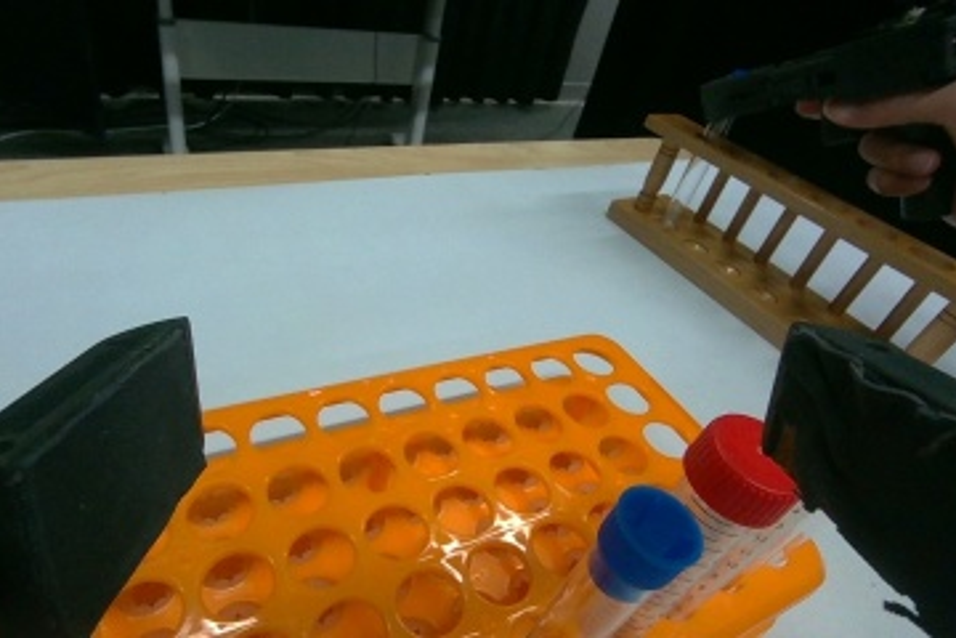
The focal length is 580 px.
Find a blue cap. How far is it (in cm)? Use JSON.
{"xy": [649, 546], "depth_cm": 10.1}
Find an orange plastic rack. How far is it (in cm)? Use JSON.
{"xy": [402, 501], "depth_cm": 17.6}
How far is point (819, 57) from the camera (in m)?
0.31
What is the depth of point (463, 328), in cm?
32.7
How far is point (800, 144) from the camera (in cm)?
101.9
